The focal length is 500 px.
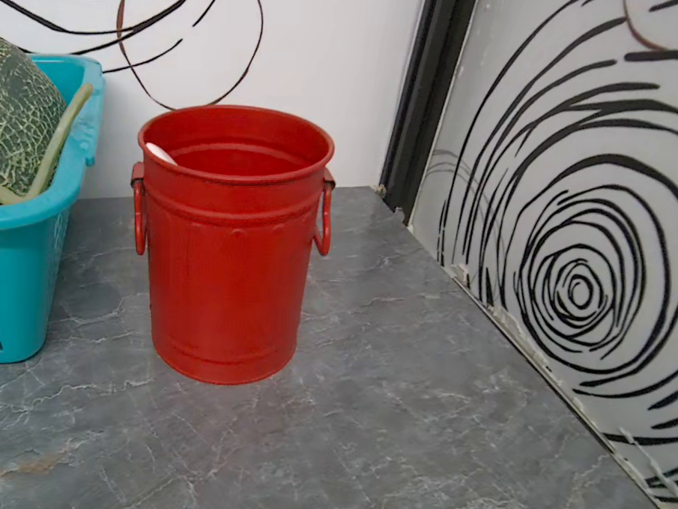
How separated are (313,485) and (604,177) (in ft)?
0.873

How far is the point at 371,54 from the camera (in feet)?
1.653

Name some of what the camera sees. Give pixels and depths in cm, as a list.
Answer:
- red cup [231,250]: 23.4 cm

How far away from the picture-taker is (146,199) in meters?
0.241

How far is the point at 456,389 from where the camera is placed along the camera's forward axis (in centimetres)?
31.0

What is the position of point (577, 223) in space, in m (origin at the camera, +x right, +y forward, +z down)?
(0.151, 0.394, -0.016)

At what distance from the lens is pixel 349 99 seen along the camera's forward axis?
51.3 cm

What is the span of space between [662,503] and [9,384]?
15.08 inches

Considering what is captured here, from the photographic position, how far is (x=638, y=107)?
359 mm

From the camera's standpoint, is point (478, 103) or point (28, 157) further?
point (478, 103)

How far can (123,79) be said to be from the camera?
424mm

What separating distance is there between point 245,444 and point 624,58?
0.310m

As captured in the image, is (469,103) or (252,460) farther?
(469,103)

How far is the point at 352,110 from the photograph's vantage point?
1.705 feet

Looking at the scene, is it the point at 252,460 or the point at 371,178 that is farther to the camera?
the point at 371,178

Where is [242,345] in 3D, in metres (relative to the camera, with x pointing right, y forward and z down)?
(-0.052, 0.263, 0.045)

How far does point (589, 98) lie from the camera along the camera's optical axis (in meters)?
0.388

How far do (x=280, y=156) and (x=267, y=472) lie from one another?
6.48 inches
